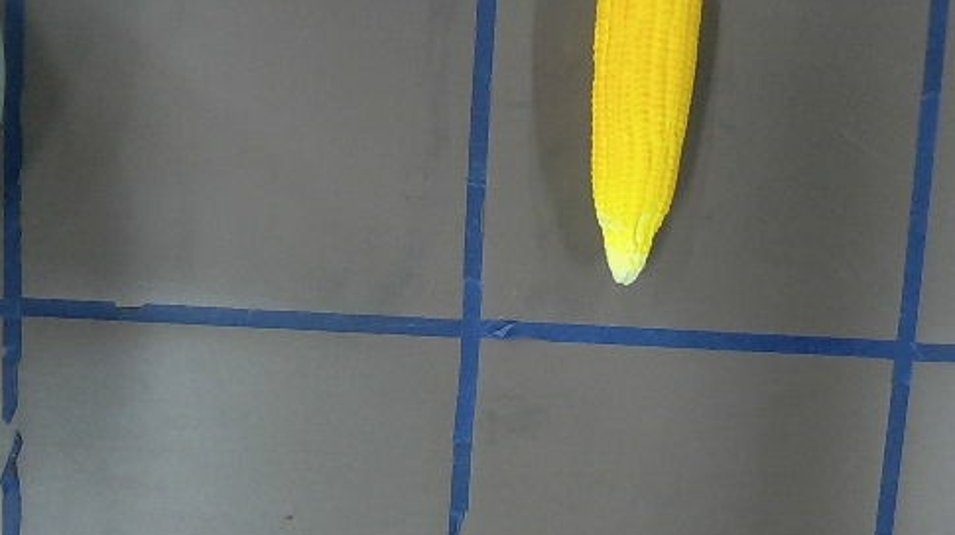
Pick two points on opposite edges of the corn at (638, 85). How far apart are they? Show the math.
Actual size ≈ 4.7 cm
Edge pixels: (593, 83), (691, 89)
Size in pixels = √((691 − 593)² + (89 − 83)²) = 98 px
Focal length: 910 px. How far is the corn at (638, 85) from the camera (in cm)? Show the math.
Distance = focal length × actual size ÷ size in pixels = 910 × 4.7 ÷ 98 = 43.6 cm
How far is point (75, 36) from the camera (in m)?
0.471
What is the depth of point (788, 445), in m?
0.502
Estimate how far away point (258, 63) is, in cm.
47.4
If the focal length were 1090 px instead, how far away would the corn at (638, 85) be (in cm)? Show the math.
Distance = focal length × actual size ÷ size in pixels = 1090 × 4.7 ÷ 98 = 52.3 cm
